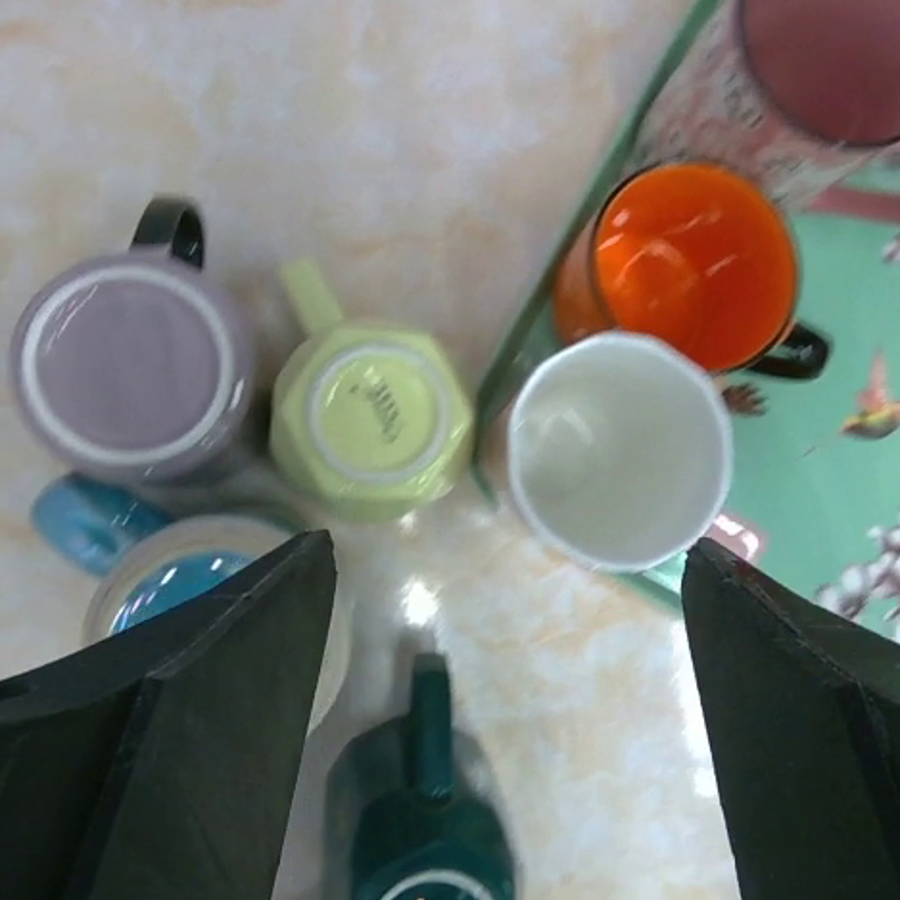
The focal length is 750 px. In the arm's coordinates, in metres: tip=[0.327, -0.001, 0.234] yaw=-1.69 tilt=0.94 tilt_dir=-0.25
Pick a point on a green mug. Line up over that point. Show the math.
Green mug: at (415, 849)
Where the gripper would land: (430, 528)
Error right in the picture ≈ -0.012 m
Error up in the picture ≈ -0.109 m
Picture right, in the arm's axes = (cos(yaw), sin(yaw)) = (cos(-1.69), sin(-1.69)) = (-0.119, -0.993)
Picture up, in the arm's axes = (-sin(yaw), cos(yaw)) = (0.993, -0.119)
Move = error right * picture right + error up * picture up = -0.012 * (-0.119, -0.993) + (-0.109) * (0.993, -0.119) = (-0.107, 0.025) m
Goal = tip + move = (0.327, -0.001) + (-0.107, 0.025) = (0.220, 0.024) m
Distance to move = sqrt((-0.107)^2 + 0.025^2) = 0.110 m
Lined up already (within 0.02 m)? 0.110 >= 0.02, so no
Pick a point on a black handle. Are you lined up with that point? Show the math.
Black handle: at (799, 359)
Where the gripper would land: (430, 528)
Error right in the picture ≈ 0.154 m
Error up in the picture ≈ 0.073 m
Picture right, in the arm's axes = (cos(yaw), sin(yaw)) = (cos(-1.69), sin(-1.69)) = (-0.119, -0.993)
Picture up, in the arm's axes = (-sin(yaw), cos(yaw)) = (0.993, -0.119)
Move = error right * picture right + error up * picture up = 0.154 * (-0.119, -0.993) + 0.073 * (0.993, -0.119) = (0.054, -0.162) m
Goal = tip + move = (0.327, -0.001) + (0.054, -0.162) = (0.381, -0.163) m
Distance to move = sqrt(0.054^2 + (-0.162)^2) = 0.171 m
Lined up (within 0.02 m)? 0.171 >= 0.02, so no
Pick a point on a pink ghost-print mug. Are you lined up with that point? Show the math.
Pink ghost-print mug: at (789, 91)
Where the gripper would land: (430, 528)
Error right in the picture ≈ 0.125 m
Error up in the picture ≈ 0.162 m
Picture right, in the arm's axes = (cos(yaw), sin(yaw)) = (cos(-1.69), sin(-1.69)) = (-0.119, -0.993)
Picture up, in the arm's axes = (-sin(yaw), cos(yaw)) = (0.993, -0.119)
Move = error right * picture right + error up * picture up = 0.125 * (-0.119, -0.993) + 0.162 * (0.993, -0.119) = (0.146, -0.143) m
Goal = tip + move = (0.327, -0.001) + (0.146, -0.143) = (0.473, -0.144) m
Distance to move = sqrt(0.146^2 + (-0.143)^2) = 0.204 m
Lined up (within 0.02 m)? 0.204 >= 0.02, so no
